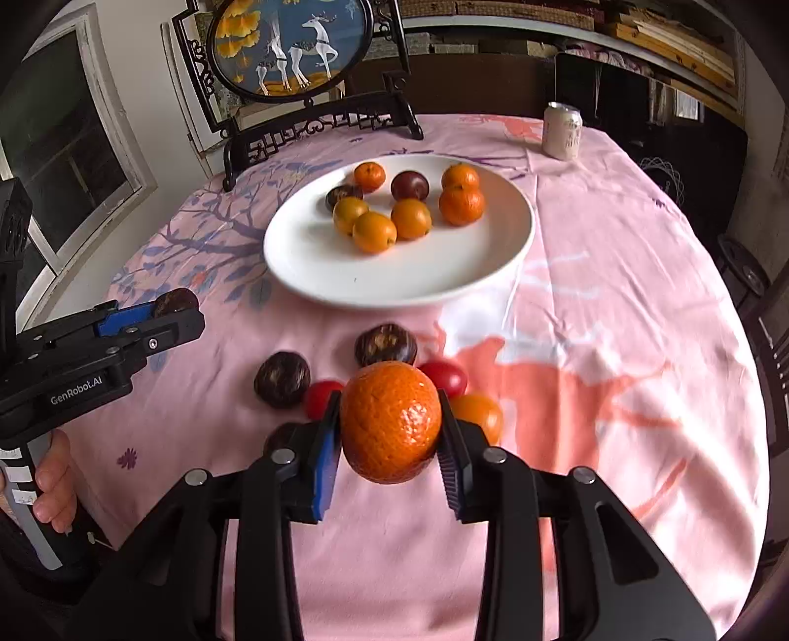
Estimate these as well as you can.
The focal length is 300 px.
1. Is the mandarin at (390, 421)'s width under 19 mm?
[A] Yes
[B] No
[B]
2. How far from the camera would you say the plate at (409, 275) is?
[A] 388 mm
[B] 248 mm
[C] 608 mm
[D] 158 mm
[B]
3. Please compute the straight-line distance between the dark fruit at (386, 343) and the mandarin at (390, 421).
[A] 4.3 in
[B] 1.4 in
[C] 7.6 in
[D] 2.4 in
[A]
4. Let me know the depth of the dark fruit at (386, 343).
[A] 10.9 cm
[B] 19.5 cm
[B]
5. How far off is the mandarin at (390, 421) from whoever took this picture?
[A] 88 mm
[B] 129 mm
[A]
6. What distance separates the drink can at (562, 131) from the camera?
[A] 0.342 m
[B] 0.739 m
[A]
